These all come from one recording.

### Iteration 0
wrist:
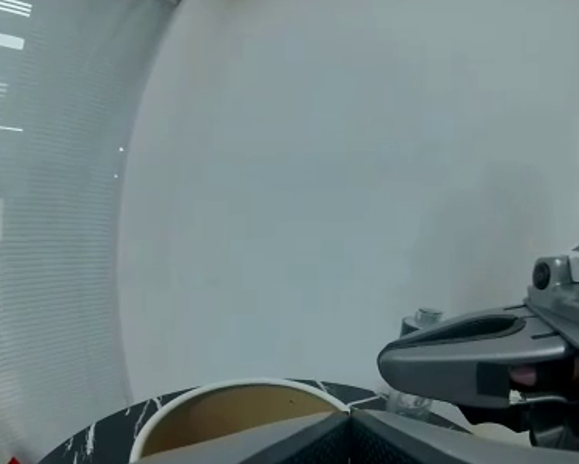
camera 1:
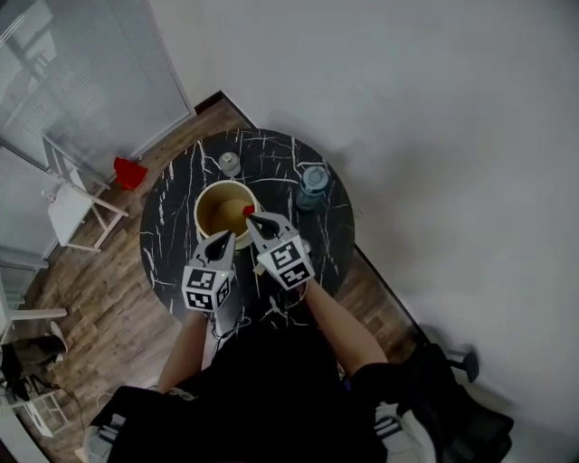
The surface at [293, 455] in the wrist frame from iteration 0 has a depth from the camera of 2.1in.

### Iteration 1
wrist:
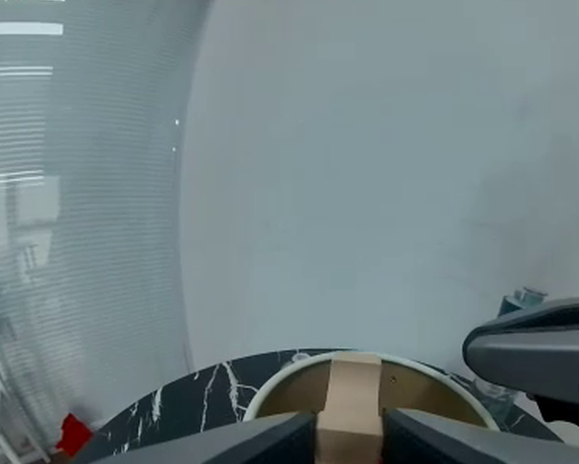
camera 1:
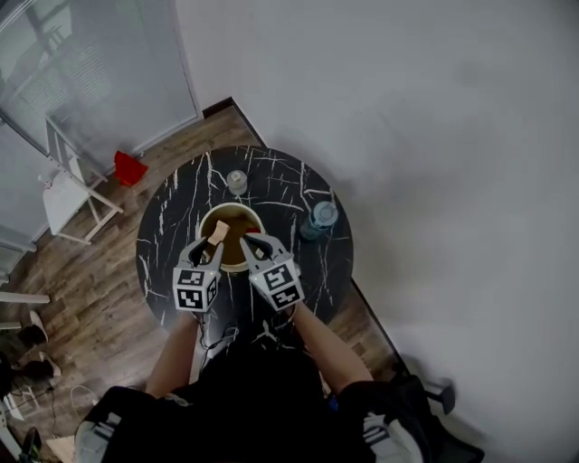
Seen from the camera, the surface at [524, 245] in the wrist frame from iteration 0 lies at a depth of 14.6in.
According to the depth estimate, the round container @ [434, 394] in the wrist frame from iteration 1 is 5.8in from the camera.
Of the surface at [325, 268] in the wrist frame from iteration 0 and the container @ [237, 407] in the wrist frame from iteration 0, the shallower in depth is the container @ [237, 407] in the wrist frame from iteration 0.
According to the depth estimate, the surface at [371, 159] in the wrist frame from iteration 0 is 24.8in from the camera.
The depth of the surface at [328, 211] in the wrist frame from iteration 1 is 29.5in.
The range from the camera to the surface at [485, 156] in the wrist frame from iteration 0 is 18.0in.
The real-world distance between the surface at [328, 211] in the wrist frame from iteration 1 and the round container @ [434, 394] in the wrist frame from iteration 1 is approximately 25.1in.
